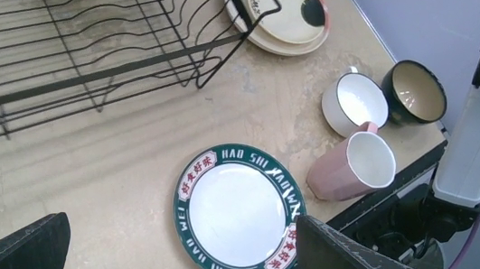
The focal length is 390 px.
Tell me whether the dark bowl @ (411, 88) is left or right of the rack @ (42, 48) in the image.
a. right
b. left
a. right
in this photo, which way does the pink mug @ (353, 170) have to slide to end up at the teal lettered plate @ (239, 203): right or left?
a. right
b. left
b. left
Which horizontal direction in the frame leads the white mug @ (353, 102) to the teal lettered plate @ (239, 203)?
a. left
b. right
a. left
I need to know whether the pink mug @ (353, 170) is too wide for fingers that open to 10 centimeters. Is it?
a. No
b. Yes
a. No
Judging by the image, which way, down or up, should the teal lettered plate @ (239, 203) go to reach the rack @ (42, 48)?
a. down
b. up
b. up
